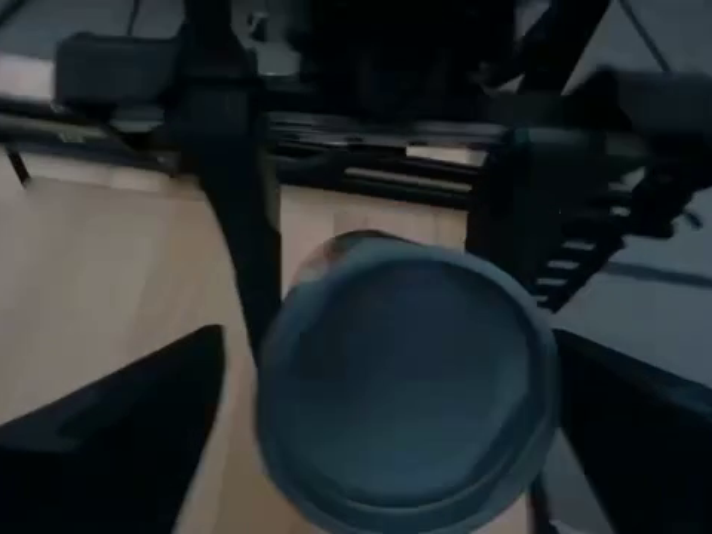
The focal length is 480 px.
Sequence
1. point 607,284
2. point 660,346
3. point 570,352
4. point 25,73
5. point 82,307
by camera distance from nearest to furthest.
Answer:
point 570,352 < point 82,307 < point 25,73 < point 660,346 < point 607,284

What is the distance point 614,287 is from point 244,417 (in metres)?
1.70

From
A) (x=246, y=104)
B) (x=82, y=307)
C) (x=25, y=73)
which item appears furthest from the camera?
(x=25, y=73)

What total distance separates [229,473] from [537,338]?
8.94 inches

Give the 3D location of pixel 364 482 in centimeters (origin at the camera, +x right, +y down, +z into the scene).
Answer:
(0.2, 4.5, 10.0)

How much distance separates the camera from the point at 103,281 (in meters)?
0.33

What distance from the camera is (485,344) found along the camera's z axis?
0.10 metres

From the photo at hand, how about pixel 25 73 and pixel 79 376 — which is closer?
pixel 79 376

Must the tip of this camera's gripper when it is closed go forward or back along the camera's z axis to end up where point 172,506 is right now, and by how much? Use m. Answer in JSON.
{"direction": "back", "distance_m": 0.029}

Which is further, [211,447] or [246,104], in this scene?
[211,447]

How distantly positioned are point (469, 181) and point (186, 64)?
0.57m

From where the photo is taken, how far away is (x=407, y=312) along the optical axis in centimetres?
9.8

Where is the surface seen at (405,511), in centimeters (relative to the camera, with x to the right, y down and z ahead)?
(1.0, 5.1, 9.9)

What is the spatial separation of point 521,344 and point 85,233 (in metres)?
0.35

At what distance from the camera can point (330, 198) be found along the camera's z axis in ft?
2.06

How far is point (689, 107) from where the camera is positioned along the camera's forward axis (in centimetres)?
13.2

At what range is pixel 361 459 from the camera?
10.0cm

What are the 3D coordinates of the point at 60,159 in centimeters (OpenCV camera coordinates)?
(-37.4, -13.6, 59.9)

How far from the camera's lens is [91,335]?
1.001ft

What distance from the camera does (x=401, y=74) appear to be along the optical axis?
0.442 feet

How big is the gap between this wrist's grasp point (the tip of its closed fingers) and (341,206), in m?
0.52

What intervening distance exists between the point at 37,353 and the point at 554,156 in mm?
308

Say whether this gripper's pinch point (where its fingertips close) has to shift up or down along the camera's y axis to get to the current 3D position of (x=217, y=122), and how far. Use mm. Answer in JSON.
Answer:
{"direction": "up", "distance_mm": 59}

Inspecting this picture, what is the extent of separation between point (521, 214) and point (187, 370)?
0.348 feet

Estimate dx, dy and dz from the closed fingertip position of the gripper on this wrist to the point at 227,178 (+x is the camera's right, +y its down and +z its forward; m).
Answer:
(-0.044, -0.044, 0.022)

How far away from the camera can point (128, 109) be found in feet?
0.42

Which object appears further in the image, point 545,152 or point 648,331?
point 648,331
